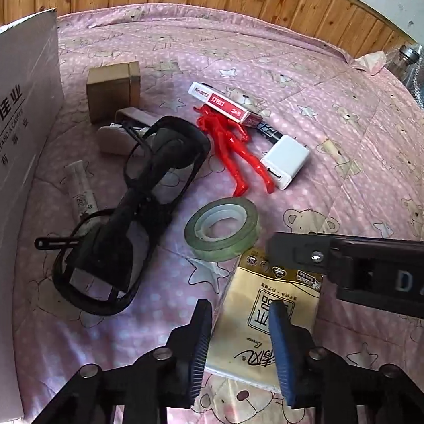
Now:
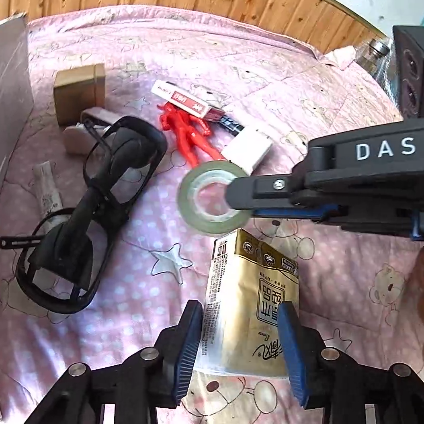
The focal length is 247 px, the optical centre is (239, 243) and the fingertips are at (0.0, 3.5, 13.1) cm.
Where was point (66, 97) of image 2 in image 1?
[99, 95]
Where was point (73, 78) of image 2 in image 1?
[107, 76]
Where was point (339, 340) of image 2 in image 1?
[366, 354]
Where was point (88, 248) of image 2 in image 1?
[128, 250]
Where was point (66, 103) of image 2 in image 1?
[99, 101]
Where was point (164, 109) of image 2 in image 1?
[202, 112]
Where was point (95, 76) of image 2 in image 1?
[129, 75]
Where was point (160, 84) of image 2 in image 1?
[197, 86]
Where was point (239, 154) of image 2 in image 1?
[277, 163]
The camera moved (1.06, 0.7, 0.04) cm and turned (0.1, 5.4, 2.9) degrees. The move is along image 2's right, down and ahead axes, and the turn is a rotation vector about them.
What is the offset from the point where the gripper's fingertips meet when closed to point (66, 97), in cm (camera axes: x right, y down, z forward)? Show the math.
Match in image 1: (99, 95)
Lens distortion: too large to triangulate
Depth by eye ≈ 15.5 cm
Right of the camera ≈ -15.9 cm
Down from the camera ≈ -13.4 cm
From the fingertips = (right, down, depth) - fingertips = (-15.9, -13.4, 15.5) - (0.0, 3.5, 13.1) = (-15.9, -16.9, 2.4) cm
If I closed now, would that point be between the fingertips? no
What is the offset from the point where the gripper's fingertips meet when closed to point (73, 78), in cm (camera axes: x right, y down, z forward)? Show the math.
Match in image 1: (107, 76)
Lens distortion: too large to triangulate
Depth by eye ≈ 15.1 cm
Right of the camera ≈ -15.3 cm
Down from the camera ≈ -15.2 cm
From the fingertips = (right, down, depth) - fingertips = (-15.3, -15.2, 15.1) - (0.0, 3.5, 13.1) = (-15.3, -18.7, 2.0) cm
If I closed now, would that point be between the fingertips? no
